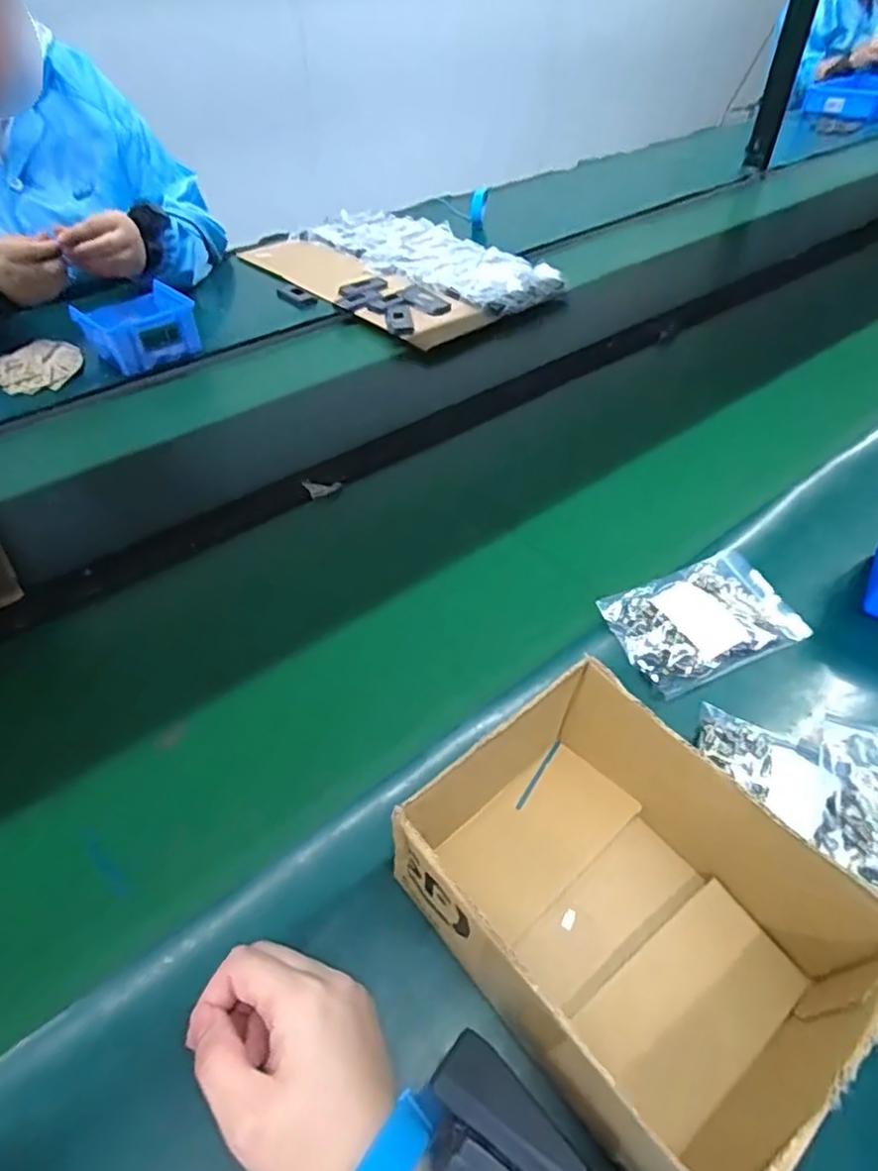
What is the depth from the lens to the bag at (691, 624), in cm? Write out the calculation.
Edge pixels: (625, 654), (773, 588)
Physical size parallel to the image plane ≈ 13.2 cm
Apparent size = √((773 − 625)² + (654 − 588)²) = 162 px
Focal length ≈ 630 px
Distance = focal length × physical size / apparent size = 630 × 13.2 / 162 = 51.3 cm
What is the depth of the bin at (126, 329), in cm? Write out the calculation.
Edge pixels: (83, 338), (194, 305)
Physical size parallel to the image plane ≈ 15.5 cm
Apparent size = √((194 − 83)² + (338 − 305)²) = 116 px
Distance = focal length × physical size / apparent size = 630 × 15.5 / 116 = 84.2 cm
